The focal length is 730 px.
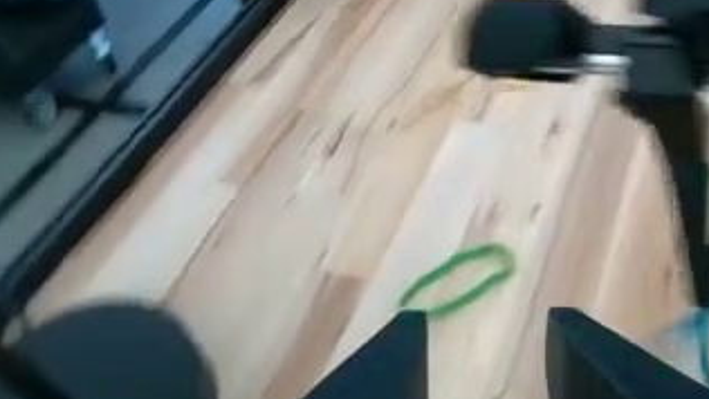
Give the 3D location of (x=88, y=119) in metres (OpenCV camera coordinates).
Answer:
(-0.792, -0.239, 2.282)

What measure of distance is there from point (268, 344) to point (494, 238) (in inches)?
5.82

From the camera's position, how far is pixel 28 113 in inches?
91.61

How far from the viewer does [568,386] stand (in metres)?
0.091

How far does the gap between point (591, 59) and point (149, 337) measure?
0.940ft

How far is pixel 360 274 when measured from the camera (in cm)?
44.5

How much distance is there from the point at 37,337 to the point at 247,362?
0.127 meters

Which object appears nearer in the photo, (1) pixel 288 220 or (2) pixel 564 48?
(2) pixel 564 48

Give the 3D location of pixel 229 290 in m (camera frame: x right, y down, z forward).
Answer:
(-0.076, 0.057, 0.465)

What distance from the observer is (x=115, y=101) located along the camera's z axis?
2305 mm

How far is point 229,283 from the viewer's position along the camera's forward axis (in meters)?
0.470

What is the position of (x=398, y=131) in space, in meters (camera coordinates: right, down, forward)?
(0.034, -0.050, 0.535)

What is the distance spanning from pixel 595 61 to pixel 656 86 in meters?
0.035

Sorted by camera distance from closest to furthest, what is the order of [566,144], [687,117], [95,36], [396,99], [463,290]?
[687,117]
[463,290]
[566,144]
[396,99]
[95,36]

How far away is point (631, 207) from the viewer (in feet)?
1.392

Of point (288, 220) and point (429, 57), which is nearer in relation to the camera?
point (288, 220)

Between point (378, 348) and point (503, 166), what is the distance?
1.317ft

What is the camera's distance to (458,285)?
16.47 inches

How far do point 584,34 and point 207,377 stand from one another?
0.887 ft

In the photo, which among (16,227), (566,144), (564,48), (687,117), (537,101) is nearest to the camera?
(687,117)

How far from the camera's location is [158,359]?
1.328 feet

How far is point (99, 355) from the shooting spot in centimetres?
41.8

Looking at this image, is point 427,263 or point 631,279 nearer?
point 631,279
